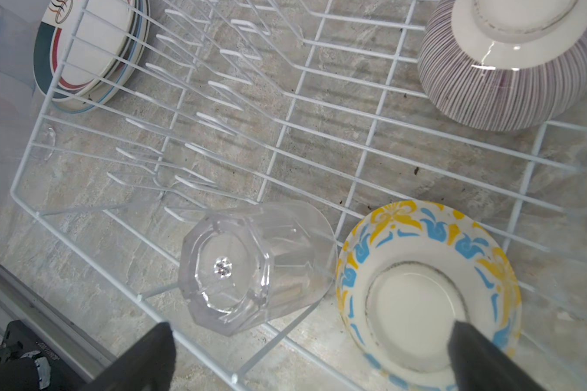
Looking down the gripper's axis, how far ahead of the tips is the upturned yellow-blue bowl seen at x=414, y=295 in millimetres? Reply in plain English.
Depth-wise, along the approach, the upturned yellow-blue bowl seen at x=414, y=295 lies in front of the fingers by 52 millimetres.
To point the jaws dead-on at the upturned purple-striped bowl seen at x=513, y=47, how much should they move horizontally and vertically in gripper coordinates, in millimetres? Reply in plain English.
The in-plane displacement from the gripper axis to the upturned purple-striped bowl seen at x=513, y=47 amounts to 116 millimetres to the right and 73 millimetres up.
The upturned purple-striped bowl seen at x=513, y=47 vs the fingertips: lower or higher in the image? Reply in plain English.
In the image, the upturned purple-striped bowl seen at x=513, y=47 appears higher than the fingertips.
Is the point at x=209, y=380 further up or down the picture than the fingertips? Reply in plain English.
The point at x=209, y=380 is further down in the picture.
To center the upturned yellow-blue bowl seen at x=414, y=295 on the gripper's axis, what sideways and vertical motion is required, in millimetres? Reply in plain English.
The alignment correction needed for the upturned yellow-blue bowl seen at x=414, y=295 in the end effector's frame is 57 millimetres to the right and 41 millimetres down.
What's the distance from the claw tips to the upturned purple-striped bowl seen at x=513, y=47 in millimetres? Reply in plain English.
The gap between the jaw tips and the upturned purple-striped bowl seen at x=513, y=47 is about 177 millimetres.
